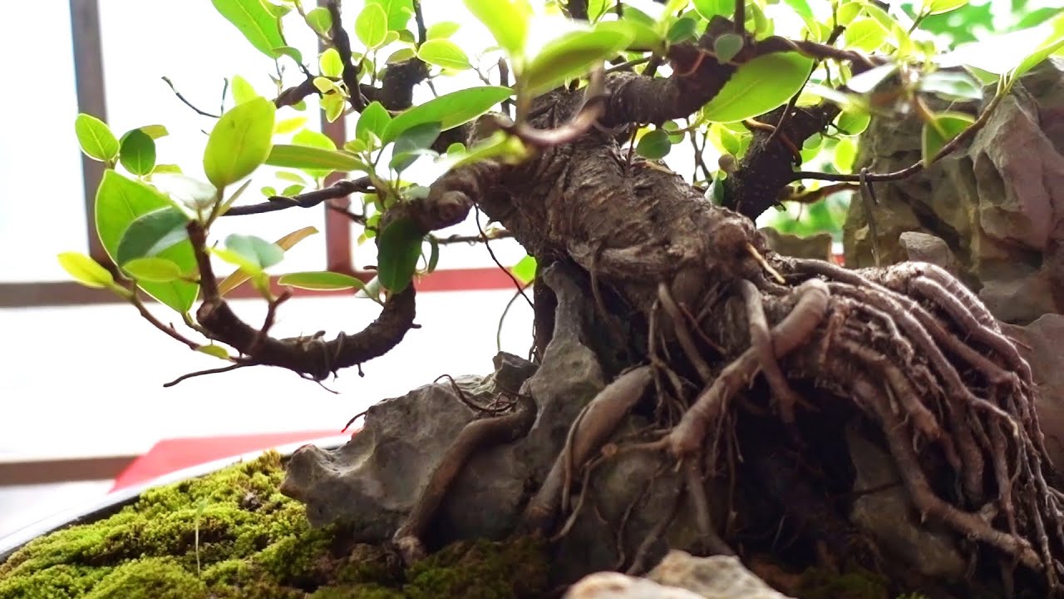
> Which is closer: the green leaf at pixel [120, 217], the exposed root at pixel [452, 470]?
green leaf
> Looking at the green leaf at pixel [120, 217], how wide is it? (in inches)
1.0
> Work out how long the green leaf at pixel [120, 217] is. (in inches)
1.9
